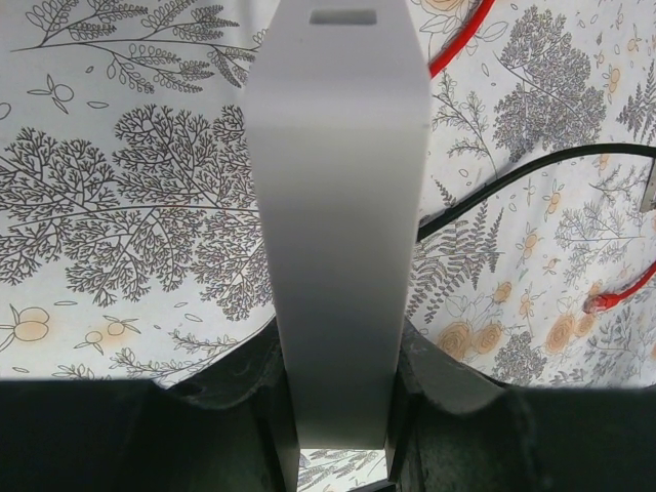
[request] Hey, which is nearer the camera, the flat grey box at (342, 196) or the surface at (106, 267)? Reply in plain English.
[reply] Of the flat grey box at (342, 196) and the surface at (106, 267), the lower depth value goes to the flat grey box at (342, 196).
